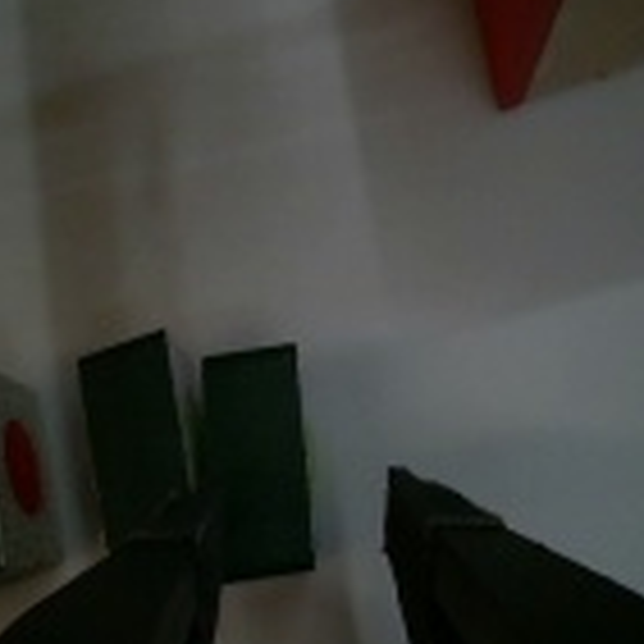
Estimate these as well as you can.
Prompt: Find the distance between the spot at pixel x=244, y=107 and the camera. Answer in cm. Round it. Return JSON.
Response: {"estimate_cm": 20}

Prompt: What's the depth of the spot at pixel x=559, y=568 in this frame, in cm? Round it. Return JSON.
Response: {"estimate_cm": 10}

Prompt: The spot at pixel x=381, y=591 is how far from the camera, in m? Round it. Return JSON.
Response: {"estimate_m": 0.18}

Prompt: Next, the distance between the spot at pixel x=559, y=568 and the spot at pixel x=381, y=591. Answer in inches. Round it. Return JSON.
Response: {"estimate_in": 4}

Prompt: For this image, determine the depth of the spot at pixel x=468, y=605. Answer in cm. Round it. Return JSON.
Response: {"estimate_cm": 10}

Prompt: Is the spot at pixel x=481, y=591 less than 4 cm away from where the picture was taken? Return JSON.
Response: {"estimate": false}

